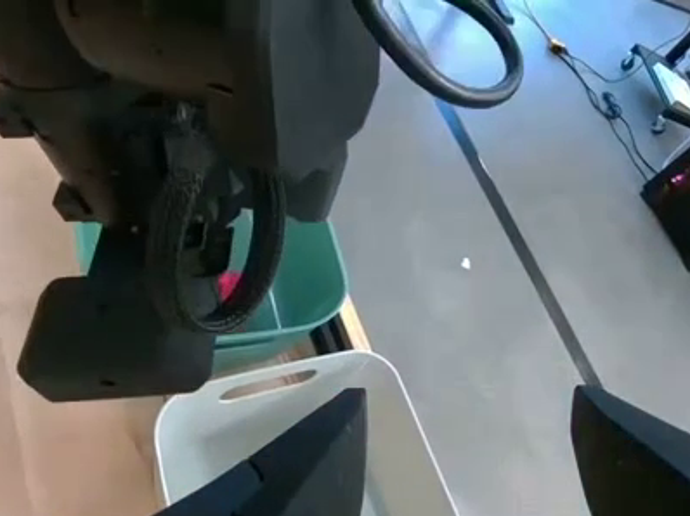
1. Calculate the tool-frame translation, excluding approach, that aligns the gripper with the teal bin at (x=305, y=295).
9.2 cm left, 7.0 cm down.
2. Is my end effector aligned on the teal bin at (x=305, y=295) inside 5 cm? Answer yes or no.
No.
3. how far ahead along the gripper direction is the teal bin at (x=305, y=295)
About 27.4 cm.
